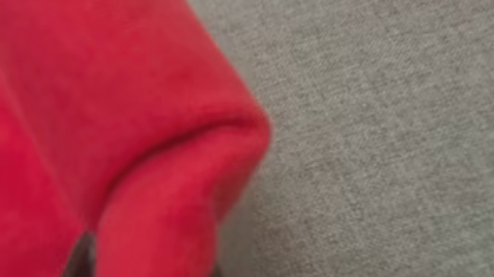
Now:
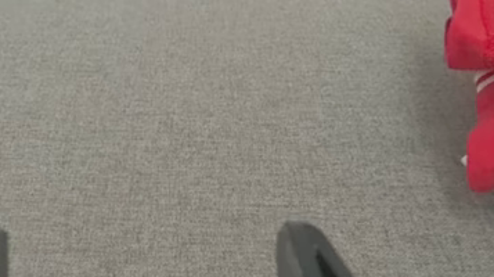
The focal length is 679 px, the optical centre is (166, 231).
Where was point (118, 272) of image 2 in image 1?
out of view
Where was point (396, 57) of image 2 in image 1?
out of view
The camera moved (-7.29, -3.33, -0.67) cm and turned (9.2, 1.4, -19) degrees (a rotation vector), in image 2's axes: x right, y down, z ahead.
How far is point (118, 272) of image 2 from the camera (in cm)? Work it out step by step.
Same point in image 1: out of view, so can't triangulate
Depth ≈ 20.7 cm
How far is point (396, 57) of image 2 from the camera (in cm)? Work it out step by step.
Same point in image 1: out of view, so can't triangulate
Depth ≈ 30.1 cm
